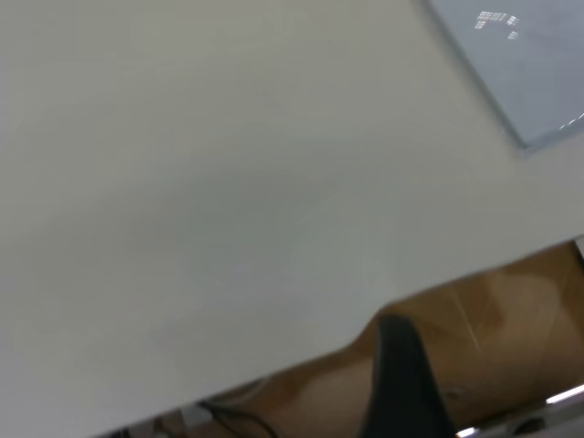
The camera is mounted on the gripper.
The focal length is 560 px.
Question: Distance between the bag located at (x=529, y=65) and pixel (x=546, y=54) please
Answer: 0.8 in.

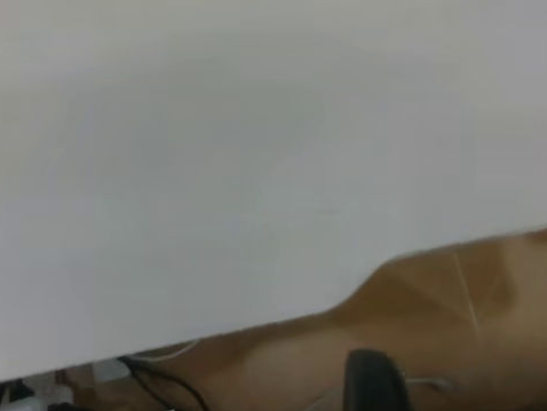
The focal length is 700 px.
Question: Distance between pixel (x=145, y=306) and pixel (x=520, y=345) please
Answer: 46.0 in.

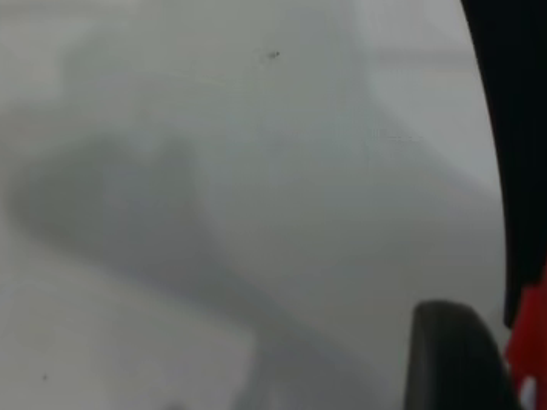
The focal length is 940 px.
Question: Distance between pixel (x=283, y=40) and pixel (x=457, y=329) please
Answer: 7.3 in.

